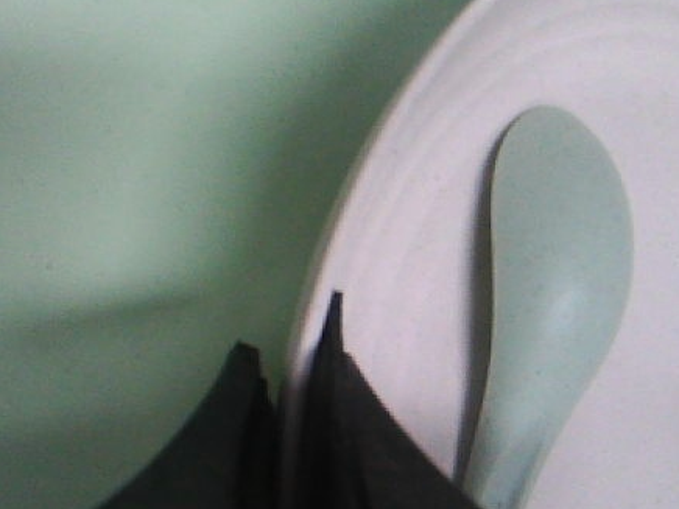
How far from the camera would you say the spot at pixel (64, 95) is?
about 0.149 metres
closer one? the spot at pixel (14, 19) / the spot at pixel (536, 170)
the spot at pixel (14, 19)
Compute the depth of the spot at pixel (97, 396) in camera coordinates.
about 0.144 metres
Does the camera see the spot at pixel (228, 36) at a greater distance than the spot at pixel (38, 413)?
yes
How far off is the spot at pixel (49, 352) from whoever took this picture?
about 0.140 metres
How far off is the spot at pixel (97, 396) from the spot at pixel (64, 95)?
about 0.059 metres
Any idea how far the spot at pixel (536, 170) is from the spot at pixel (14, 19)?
about 0.118 metres
